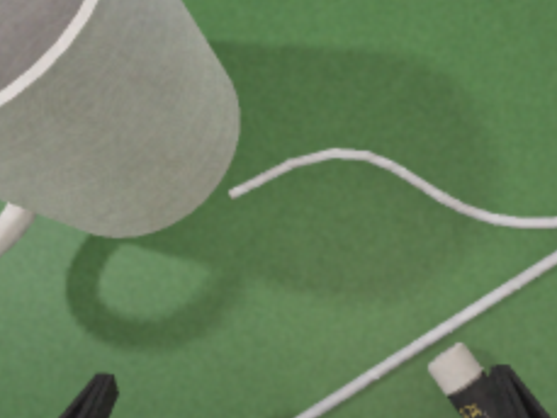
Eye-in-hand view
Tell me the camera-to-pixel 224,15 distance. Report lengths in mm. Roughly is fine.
Around 215 mm
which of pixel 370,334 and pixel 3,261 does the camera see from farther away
Pixel 3,261
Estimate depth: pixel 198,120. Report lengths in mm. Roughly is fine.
Around 163 mm
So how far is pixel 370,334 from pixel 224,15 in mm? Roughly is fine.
Around 141 mm
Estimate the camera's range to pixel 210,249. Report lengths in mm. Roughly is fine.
Around 190 mm
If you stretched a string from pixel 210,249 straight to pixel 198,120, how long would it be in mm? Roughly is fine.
Around 50 mm
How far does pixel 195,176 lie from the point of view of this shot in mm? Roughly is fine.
Around 179 mm
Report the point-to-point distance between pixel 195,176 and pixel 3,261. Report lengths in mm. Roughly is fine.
Around 87 mm
